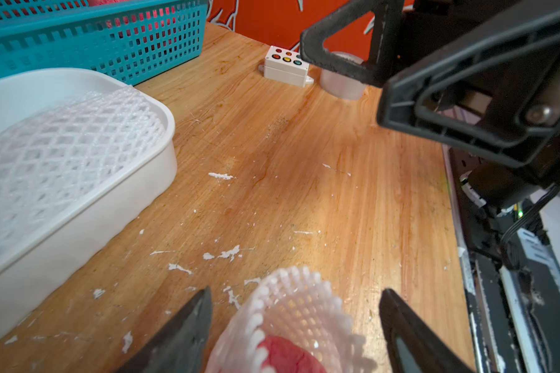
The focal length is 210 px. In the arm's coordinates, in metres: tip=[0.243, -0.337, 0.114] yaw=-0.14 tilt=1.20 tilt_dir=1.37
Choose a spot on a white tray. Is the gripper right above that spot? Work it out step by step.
White tray: pixel (72, 236)
Where the gripper would land: (277, 334)
Error right in the picture ≈ -0.150 m
Error up in the picture ≈ 0.044 m
Picture right, in the arm's axes = (cos(yaw), sin(yaw)) = (cos(-0.14), sin(-0.14)) = (0.990, -0.140)
Picture up, in the arm's axes = (-sin(yaw), cos(yaw)) = (0.140, 0.990)
Move = error right × picture right + error up × picture up = -0.150 × (0.990, -0.140) + 0.044 × (0.140, 0.990) = (-0.142, 0.065) m
Target = tip + move = (0.243, -0.337) + (-0.142, 0.065) = (0.101, -0.272) m
Length of the move = √((-0.142)² + 0.065²) = 0.156 m
Lined up (within 0.02 m)? 0.156 ≥ 0.02, so no
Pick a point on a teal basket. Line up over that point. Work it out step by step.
Teal basket: pixel (130, 39)
Where the gripper would land: (277, 334)
Error right in the picture ≈ -0.217 m
Error up in the picture ≈ 0.283 m
Picture right, in the arm's axes = (cos(yaw), sin(yaw)) = (cos(-0.14), sin(-0.14)) = (0.990, -0.140)
Picture up, in the arm's axes = (-sin(yaw), cos(yaw)) = (0.140, 0.990)
Move = error right × picture right + error up × picture up = -0.217 × (0.990, -0.140) + 0.283 × (0.140, 0.990) = (-0.175, 0.311) m
Target = tip + move = (0.243, -0.337) + (-0.175, 0.311) = (0.068, -0.026) m
Length of the move = √((-0.175)² + 0.311²) = 0.357 m
Lined up already (within 0.02 m)? 0.357 ≥ 0.02, so no
